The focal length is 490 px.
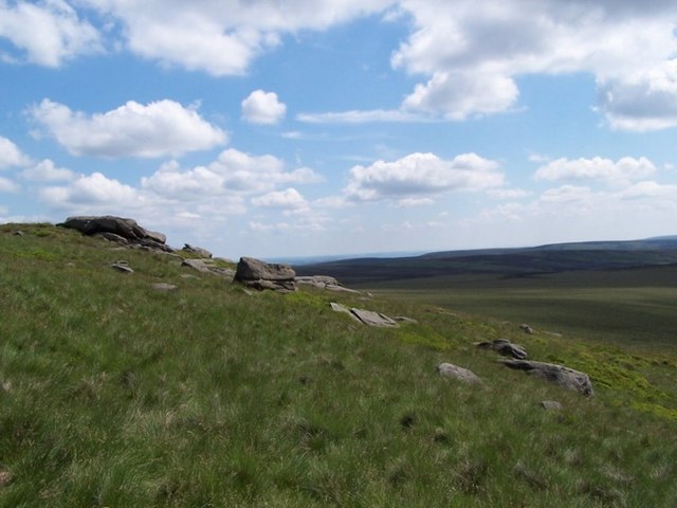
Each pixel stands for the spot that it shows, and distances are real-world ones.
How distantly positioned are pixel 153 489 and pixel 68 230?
43776 mm

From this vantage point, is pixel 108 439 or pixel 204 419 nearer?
pixel 108 439

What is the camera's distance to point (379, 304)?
113 ft

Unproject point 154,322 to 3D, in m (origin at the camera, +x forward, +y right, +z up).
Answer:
(12.34, -4.58, -1.70)

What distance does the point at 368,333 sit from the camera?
60.4 feet

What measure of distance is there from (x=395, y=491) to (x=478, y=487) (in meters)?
1.65

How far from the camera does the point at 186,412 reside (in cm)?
713

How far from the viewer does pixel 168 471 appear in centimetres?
529

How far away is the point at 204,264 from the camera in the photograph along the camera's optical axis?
38.7 meters

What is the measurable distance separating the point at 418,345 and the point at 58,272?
1354 cm

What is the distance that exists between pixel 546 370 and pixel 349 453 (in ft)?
51.8

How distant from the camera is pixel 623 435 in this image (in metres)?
12.1

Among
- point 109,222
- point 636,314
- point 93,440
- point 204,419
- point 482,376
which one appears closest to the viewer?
point 93,440

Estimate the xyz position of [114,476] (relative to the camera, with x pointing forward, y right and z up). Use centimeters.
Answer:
(476, -215, -214)

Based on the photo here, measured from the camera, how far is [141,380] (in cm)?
808

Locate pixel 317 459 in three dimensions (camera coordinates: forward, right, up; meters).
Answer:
(6.61, -0.28, -2.75)

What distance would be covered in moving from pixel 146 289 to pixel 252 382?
29.7ft

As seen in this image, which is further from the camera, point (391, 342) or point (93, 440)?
point (391, 342)

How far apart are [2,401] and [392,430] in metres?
5.70

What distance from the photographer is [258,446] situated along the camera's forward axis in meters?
6.60

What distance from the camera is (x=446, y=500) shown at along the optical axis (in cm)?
611

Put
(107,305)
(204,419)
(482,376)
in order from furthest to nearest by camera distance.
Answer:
1. (482,376)
2. (107,305)
3. (204,419)

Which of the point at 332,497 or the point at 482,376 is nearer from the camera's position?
the point at 332,497
